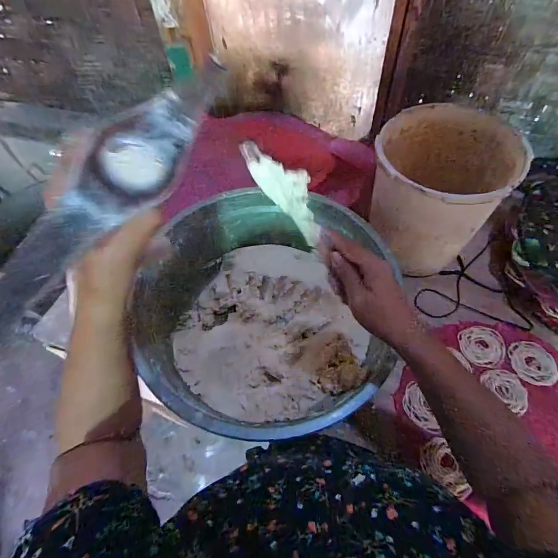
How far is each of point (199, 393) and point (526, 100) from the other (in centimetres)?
98.3

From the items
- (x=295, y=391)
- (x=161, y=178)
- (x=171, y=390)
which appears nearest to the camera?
(x=161, y=178)

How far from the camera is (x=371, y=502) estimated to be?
1.018ft

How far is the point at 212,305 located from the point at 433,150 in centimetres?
52.9

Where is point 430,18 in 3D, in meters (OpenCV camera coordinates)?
(0.324, -0.559, 0.717)

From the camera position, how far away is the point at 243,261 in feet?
2.403

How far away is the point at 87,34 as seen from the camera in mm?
1017

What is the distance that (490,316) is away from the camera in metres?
0.643

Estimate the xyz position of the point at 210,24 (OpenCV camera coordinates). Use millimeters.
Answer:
(-171, -635, 836)

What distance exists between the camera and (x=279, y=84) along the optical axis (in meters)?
0.907

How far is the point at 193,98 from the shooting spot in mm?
908

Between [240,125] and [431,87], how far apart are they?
491mm

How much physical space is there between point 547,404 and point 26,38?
171.9cm

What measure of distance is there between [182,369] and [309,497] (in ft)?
1.044

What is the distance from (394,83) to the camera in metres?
0.798

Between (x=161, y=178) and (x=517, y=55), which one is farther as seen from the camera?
(x=517, y=55)

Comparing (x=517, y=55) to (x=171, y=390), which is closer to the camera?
(x=171, y=390)

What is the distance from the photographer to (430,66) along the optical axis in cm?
78.5

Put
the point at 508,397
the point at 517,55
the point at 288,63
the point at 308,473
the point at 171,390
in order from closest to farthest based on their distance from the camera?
1. the point at 308,473
2. the point at 171,390
3. the point at 508,397
4. the point at 517,55
5. the point at 288,63

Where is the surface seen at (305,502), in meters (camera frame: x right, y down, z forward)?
(0.025, 0.204, 0.307)

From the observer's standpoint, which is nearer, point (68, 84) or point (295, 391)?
point (295, 391)

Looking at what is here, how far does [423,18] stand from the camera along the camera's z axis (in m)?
0.717

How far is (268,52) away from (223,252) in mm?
579
